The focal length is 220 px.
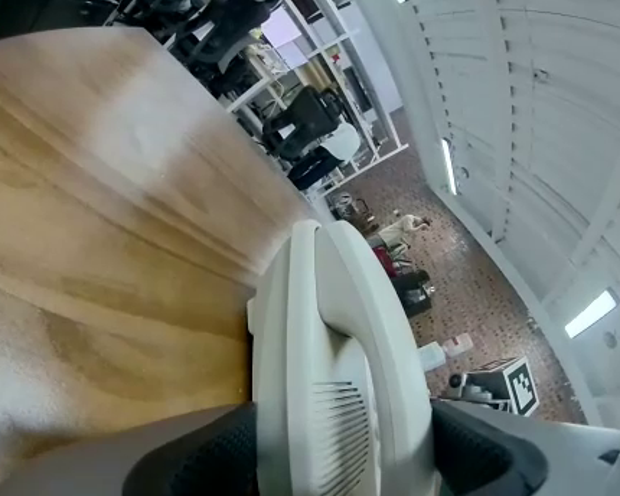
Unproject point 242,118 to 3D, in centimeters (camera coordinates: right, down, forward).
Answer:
(-92.8, -174.2, 282.1)

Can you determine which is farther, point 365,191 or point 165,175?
point 365,191

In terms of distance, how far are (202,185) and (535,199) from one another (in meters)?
3.348

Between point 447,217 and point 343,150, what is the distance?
8.862ft

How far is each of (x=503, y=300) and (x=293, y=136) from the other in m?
3.566

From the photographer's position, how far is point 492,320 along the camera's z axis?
237.0 cm

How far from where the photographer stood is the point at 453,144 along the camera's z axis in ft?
10.943

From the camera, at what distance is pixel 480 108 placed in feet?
7.043

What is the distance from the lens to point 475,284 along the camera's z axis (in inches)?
110.81

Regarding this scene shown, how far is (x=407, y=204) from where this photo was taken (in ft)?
14.782

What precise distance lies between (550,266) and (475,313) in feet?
4.301

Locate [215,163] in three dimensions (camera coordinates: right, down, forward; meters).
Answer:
(-0.096, -0.087, 0.218)

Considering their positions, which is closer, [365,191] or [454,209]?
[454,209]

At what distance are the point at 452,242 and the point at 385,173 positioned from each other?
2796 millimetres

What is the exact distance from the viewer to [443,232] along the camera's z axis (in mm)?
3658

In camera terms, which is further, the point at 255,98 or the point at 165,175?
the point at 255,98

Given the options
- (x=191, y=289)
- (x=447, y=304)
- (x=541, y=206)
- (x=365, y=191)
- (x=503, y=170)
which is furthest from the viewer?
(x=365, y=191)

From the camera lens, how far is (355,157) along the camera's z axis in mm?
3587

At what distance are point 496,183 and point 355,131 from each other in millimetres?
2047

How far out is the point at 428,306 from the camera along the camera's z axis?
2961mm

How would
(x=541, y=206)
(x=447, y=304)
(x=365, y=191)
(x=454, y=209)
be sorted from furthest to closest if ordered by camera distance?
(x=365, y=191)
(x=454, y=209)
(x=447, y=304)
(x=541, y=206)

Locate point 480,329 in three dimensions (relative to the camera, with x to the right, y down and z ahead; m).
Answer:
(2.478, 1.123, 2.404)

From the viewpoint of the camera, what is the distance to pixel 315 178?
264.4 centimetres
